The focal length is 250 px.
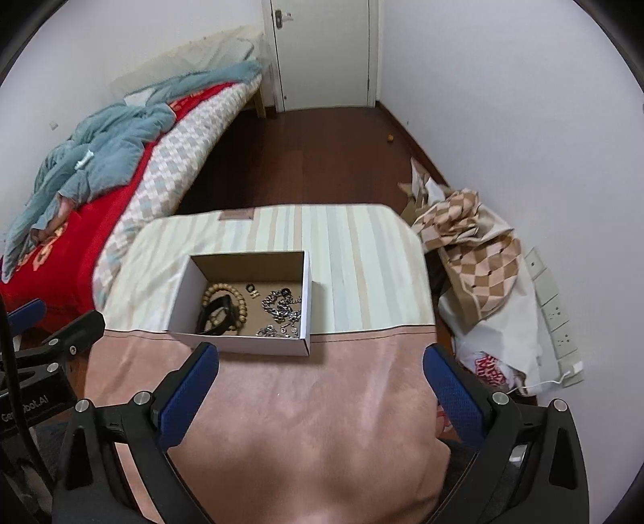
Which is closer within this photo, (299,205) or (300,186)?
(299,205)

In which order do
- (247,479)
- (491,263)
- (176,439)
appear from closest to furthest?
(176,439), (247,479), (491,263)

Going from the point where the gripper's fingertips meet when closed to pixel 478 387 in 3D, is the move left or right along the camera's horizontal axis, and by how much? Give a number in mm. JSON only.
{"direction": "right", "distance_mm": 58}

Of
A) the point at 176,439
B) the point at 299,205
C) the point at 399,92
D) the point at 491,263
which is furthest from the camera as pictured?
the point at 399,92

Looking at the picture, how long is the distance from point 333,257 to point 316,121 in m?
1.822

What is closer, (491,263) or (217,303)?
(217,303)

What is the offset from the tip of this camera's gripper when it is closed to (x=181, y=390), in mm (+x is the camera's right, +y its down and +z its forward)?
(-52, 6, -56)

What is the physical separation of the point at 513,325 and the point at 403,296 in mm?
501

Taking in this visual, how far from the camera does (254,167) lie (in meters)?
1.385

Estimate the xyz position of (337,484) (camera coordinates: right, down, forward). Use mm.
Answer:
(19, 250, 217)

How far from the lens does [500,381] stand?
0.496 meters

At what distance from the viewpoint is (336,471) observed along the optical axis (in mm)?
227

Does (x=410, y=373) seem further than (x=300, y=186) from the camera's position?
No

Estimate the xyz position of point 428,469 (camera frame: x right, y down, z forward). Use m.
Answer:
(0.136, 0.246, 0.218)

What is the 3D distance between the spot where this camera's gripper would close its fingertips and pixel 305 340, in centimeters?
13.7

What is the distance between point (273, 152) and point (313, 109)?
35.37 inches

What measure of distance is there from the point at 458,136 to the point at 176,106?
1563 mm

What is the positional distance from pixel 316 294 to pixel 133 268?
38.7 centimetres

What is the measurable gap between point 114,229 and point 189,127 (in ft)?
1.865

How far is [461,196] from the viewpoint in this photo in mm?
679

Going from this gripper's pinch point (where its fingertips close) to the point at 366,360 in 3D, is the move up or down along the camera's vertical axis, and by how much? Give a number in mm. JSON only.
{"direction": "down", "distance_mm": 77}

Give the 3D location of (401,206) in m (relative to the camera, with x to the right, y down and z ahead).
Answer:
(0.391, -0.329, 1.136)

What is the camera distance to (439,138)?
1.086 metres

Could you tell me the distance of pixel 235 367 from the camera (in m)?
0.307

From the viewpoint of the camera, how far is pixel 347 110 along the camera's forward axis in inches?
75.28

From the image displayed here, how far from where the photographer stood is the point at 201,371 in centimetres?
9.1

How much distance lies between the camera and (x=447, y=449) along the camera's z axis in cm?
24.2
